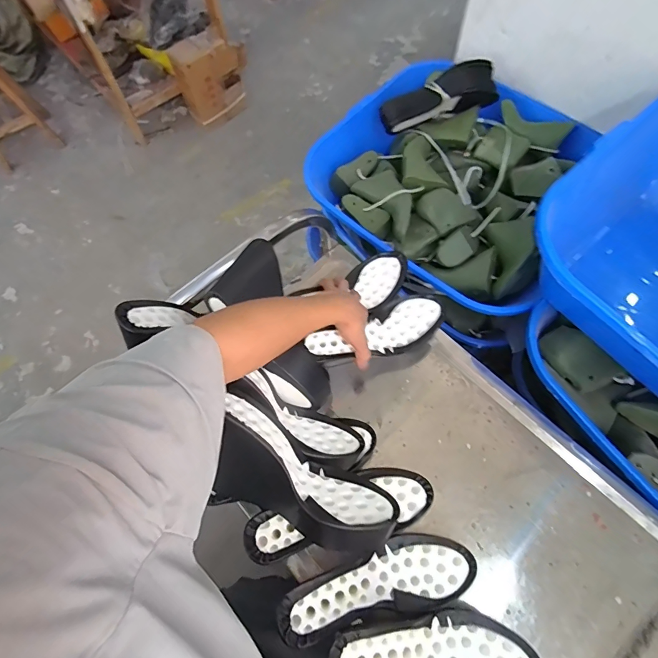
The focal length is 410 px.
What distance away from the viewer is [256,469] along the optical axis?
52.9 cm

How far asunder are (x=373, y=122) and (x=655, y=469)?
89.9 cm

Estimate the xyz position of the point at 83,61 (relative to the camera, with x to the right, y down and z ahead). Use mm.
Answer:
(-1309, -1429, 2201)

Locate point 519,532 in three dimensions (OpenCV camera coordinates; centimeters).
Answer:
(27.7, 29.5, 59.8)

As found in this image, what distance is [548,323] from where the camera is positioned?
2.541ft

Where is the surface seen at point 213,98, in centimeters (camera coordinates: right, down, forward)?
(-51.9, -103.4, 184.6)

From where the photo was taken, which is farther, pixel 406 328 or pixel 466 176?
pixel 466 176

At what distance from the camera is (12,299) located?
1.707 meters

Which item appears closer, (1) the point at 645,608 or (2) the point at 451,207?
(1) the point at 645,608

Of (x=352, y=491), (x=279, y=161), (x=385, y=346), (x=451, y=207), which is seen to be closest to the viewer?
(x=352, y=491)

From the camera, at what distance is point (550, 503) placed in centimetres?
61.3

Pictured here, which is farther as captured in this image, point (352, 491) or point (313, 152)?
point (313, 152)

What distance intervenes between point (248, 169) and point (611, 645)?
186.3 cm

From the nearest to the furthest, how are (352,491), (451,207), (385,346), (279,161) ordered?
1. (352,491)
2. (385,346)
3. (451,207)
4. (279,161)

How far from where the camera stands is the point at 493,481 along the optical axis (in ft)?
2.054

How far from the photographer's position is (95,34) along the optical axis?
2.024 metres

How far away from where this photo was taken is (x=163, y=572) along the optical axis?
259 mm

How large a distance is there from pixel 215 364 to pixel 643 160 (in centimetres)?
83.4

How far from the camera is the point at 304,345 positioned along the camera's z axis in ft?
2.014

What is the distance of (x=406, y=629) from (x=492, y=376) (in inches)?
15.35

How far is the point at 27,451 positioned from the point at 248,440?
1.098ft

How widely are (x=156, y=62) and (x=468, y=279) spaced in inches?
72.72

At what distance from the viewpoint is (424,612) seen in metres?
0.522
